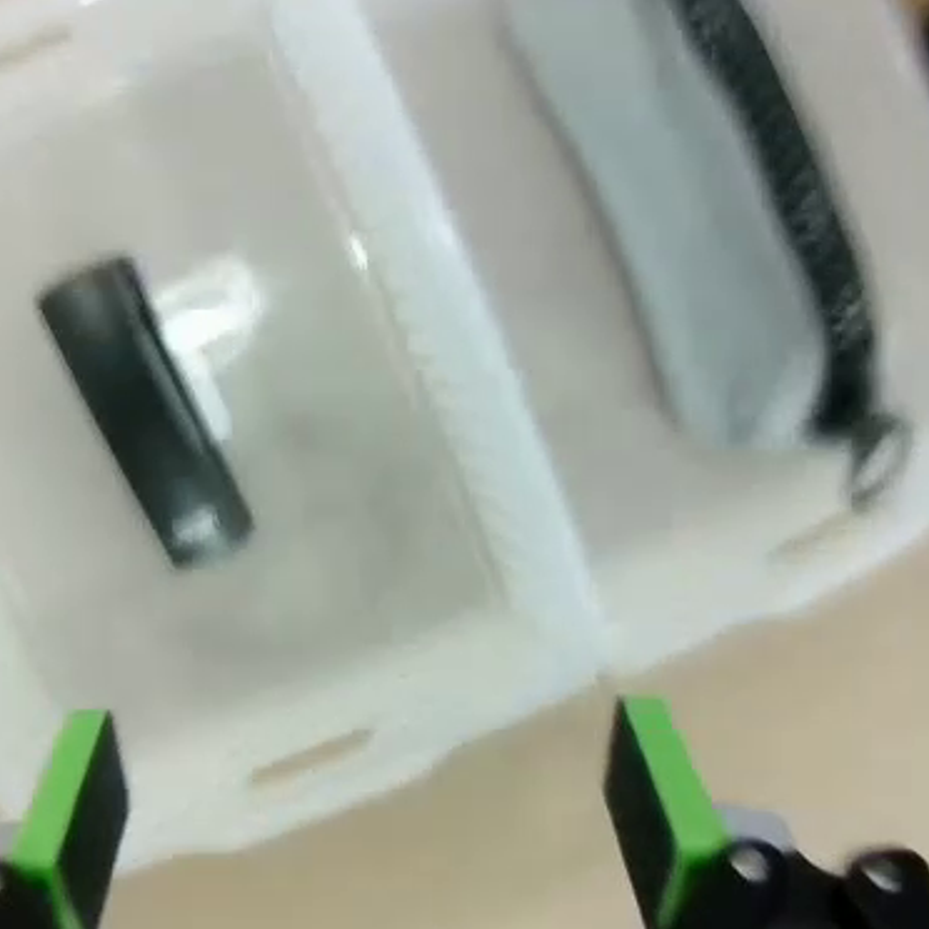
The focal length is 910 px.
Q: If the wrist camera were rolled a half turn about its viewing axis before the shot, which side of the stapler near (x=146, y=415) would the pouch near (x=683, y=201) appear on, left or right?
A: left
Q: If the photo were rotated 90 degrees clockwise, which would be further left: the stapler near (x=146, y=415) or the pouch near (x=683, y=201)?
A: the stapler
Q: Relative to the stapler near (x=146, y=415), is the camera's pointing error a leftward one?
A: no
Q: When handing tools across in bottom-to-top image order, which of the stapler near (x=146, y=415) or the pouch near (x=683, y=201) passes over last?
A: the pouch
